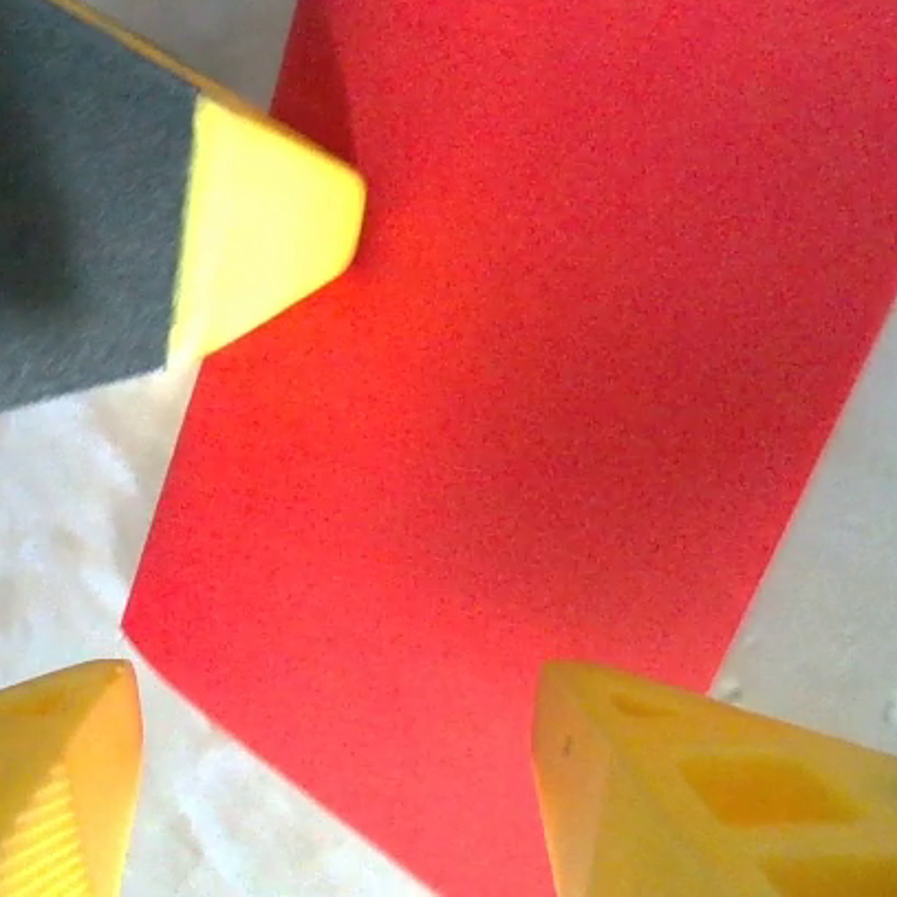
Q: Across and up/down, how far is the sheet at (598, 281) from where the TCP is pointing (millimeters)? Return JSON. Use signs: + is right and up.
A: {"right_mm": 35, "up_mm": 33}
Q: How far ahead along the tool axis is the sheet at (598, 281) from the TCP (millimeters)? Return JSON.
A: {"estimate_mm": 42}
